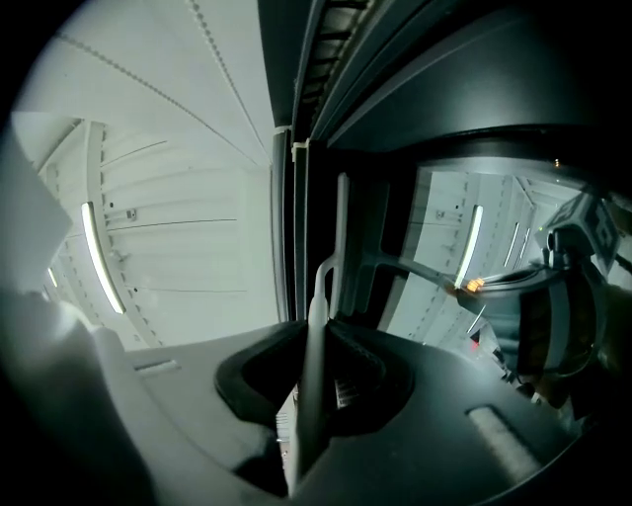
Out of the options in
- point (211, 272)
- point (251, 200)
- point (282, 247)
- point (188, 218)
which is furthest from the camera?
point (211, 272)

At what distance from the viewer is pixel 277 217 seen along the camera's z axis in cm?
20.0

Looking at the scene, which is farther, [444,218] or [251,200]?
[444,218]

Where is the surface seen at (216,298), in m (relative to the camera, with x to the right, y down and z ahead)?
(-1.058, 0.524, 1.361)

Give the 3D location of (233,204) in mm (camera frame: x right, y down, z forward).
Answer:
(-675, -363, 1089)

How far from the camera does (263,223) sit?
0.911m

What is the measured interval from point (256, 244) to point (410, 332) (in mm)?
2923

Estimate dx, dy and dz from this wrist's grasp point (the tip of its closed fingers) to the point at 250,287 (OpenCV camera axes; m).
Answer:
(-0.651, 0.320, 1.269)

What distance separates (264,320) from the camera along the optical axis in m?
1.527

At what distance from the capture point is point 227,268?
1268 millimetres

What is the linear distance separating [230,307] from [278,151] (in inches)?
67.71

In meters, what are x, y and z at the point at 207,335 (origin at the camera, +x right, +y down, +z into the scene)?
(-1.415, 1.117, 1.521)

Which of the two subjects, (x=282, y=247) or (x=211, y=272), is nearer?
(x=282, y=247)

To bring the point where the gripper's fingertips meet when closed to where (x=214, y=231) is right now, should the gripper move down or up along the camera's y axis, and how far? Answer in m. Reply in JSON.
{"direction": "up", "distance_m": 0.202}

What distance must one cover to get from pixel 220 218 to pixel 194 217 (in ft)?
0.838

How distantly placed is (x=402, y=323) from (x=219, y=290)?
8.490 ft

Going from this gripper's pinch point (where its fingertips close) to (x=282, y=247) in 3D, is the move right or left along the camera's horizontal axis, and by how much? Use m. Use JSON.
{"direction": "left", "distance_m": 0.042}

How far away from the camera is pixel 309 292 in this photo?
196mm

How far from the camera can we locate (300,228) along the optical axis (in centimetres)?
17.4

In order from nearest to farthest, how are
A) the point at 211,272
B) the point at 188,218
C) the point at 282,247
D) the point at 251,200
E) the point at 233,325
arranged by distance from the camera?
the point at 282,247 < the point at 251,200 < the point at 188,218 < the point at 211,272 < the point at 233,325

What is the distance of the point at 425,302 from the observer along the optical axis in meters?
2.018

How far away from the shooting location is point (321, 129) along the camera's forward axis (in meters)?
0.105

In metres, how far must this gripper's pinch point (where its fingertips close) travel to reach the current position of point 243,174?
0.926

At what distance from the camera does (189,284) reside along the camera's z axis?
1.244 m

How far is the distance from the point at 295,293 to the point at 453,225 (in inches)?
93.24

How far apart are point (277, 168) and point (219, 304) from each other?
1.725 m

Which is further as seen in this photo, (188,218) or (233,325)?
(233,325)
